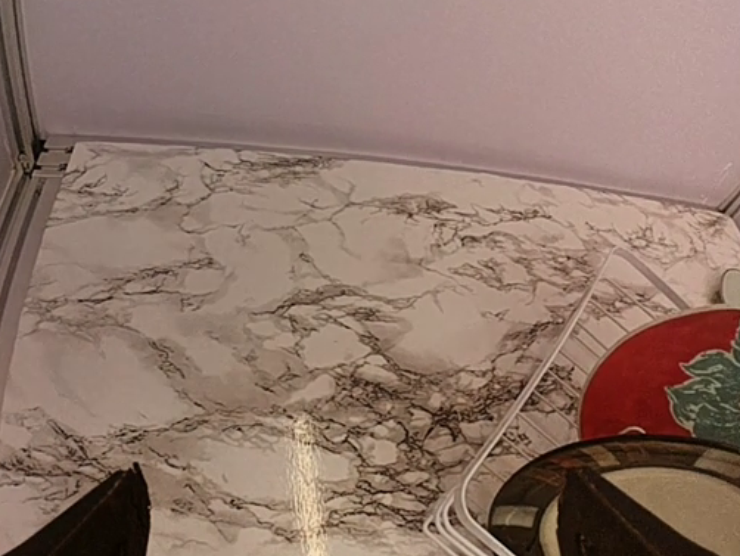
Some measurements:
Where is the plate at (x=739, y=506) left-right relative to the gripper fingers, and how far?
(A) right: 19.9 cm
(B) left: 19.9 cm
A

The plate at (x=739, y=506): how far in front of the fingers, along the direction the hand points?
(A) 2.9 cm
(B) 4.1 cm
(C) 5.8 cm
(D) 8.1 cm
B

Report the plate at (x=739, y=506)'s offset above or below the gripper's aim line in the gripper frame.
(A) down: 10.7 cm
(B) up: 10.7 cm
A

